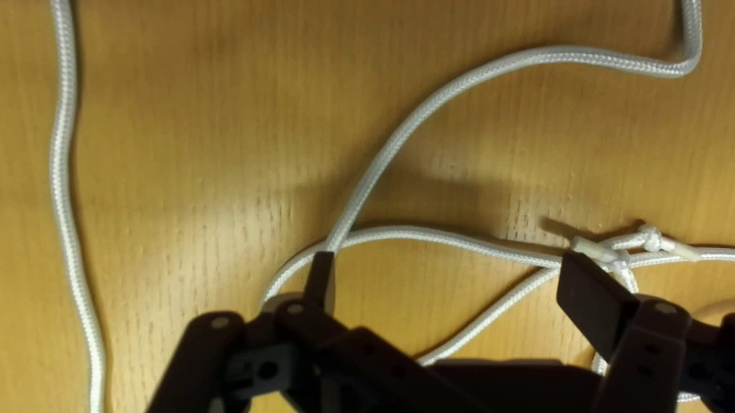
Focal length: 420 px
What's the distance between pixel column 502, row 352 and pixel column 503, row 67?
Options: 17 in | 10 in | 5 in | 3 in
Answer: 5 in
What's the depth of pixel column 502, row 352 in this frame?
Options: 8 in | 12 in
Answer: 8 in
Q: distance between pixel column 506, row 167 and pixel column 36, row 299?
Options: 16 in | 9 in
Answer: 9 in
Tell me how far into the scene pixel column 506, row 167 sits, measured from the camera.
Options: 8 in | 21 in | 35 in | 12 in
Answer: 8 in
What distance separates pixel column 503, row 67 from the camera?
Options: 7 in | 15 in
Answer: 7 in
